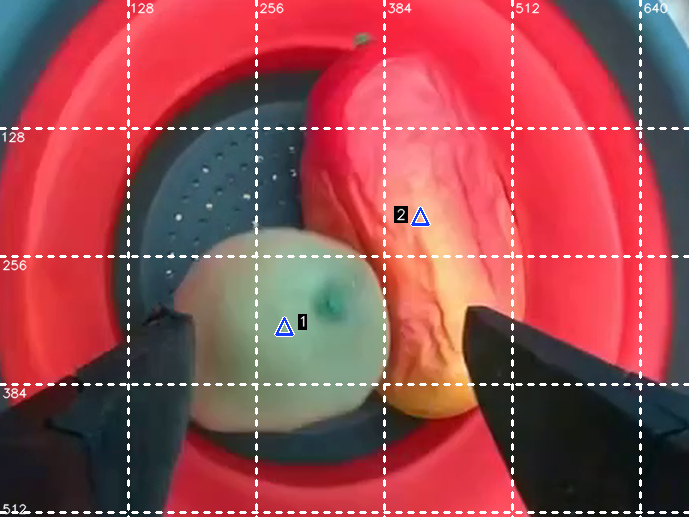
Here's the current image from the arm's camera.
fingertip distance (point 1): 1.4 centimeters
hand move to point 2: 2.8 centimeters to the right; 1.3 centimeters up; 3.6 centimeters forward
